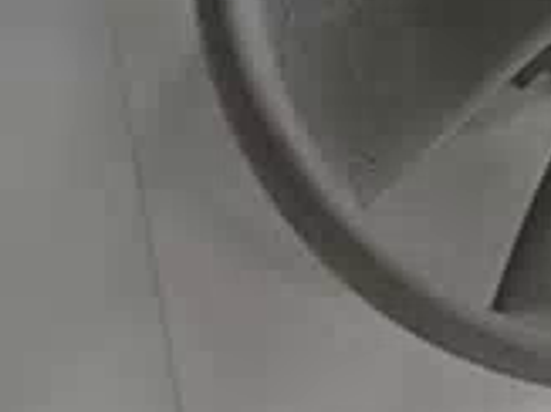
**Question:** Hey, which is nearer the camera, pixel column 96, row 48 or pixel column 403, row 163?
**Answer:** pixel column 403, row 163

**Question:** Pixel column 545, row 221 is how far from the camera? Roughly is fine.
**Answer:** approx. 24 cm

**Question:** Tell me how far into the scene pixel column 403, row 157 sits, measured from the camera. Roughly is fine.
**Answer:** approx. 24 cm

**Question:** At what distance from the camera does pixel column 508, row 143 appear? Roughly is fine.
**Answer:** approx. 34 cm

**Question:** the depth at pixel column 86, row 140? Roughly is fine.
**Answer:** approx. 35 cm

**Question:** Q: distance between pixel column 508, row 143 and pixel column 545, row 221? Roughly is fine.
**Answer:** approx. 10 cm

**Question:** Taking 60 cm as the threshold, is pixel column 491, row 140 beyond it from the camera? (yes/no)
**Answer:** no

**Question:** I want to know how far pixel column 96, row 48 is from pixel column 403, row 163. Roughly is fine.
**Answer:** approx. 19 cm

